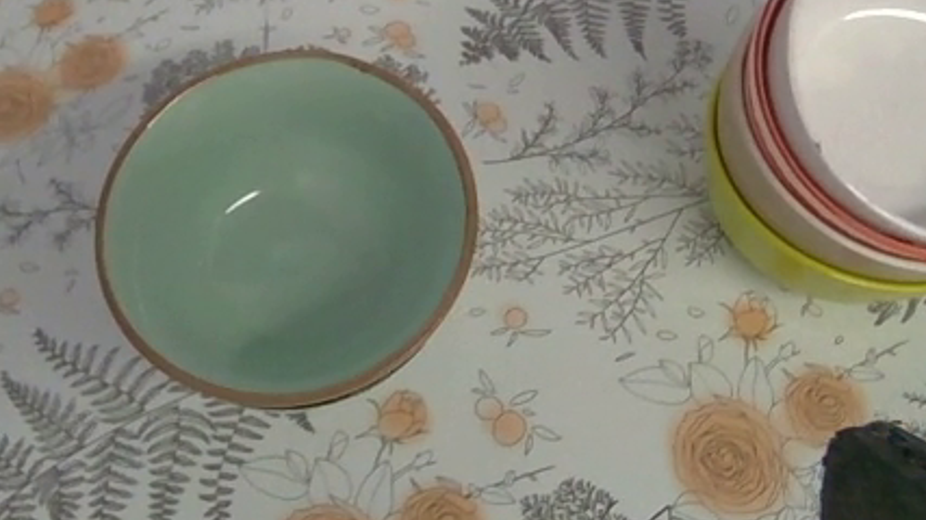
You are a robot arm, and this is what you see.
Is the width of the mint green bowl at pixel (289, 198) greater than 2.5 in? Yes.
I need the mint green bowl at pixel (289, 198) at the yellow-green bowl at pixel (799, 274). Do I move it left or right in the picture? Right.
